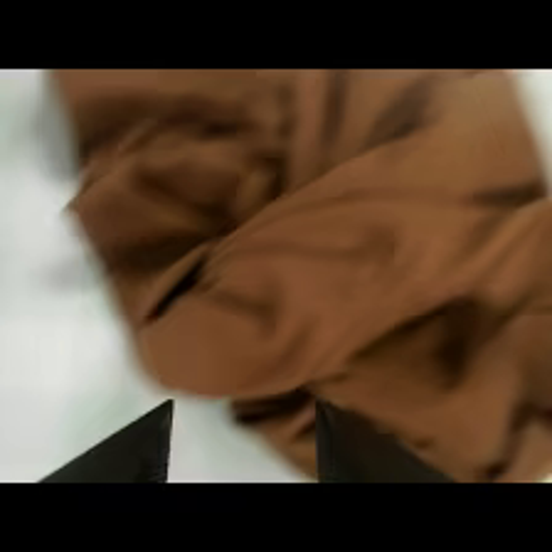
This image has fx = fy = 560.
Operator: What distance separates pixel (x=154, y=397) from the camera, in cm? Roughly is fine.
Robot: Depth: 33 cm.
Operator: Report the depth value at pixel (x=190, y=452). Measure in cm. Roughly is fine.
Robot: The camera is 33 cm from pixel (x=190, y=452).
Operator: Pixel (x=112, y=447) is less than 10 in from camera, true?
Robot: yes
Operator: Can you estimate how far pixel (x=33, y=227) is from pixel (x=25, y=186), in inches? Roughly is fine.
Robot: About 1 in, straight-line.
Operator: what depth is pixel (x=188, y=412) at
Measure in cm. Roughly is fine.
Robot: That's 33 cm.
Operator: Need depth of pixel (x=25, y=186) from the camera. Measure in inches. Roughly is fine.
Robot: It's about 13 in away.
